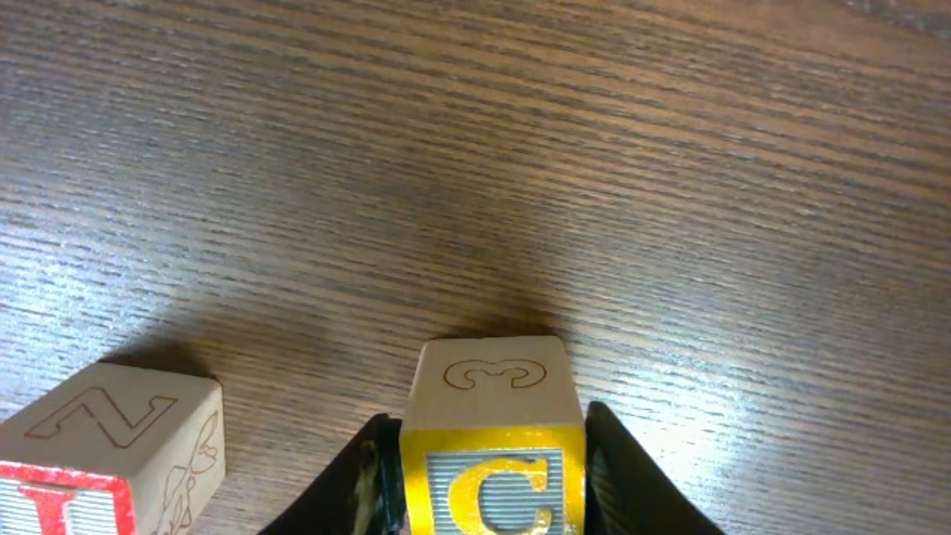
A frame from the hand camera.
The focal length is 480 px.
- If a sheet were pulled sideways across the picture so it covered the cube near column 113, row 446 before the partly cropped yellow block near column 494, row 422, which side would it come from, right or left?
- left
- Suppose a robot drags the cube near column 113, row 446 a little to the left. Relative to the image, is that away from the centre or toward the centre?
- away from the centre
